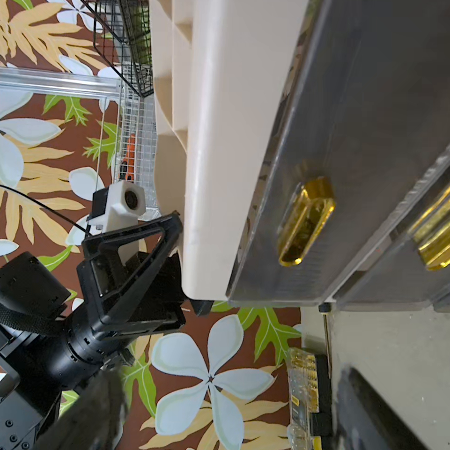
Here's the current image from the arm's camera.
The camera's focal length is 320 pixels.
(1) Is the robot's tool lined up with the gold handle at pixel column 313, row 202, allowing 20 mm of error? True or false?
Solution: false
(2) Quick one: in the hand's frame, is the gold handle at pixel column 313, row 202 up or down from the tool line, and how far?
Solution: up: 0.037 m
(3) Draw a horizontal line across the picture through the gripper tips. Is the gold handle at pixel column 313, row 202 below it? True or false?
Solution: false
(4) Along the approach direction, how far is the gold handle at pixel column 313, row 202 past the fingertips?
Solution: about 0.044 m
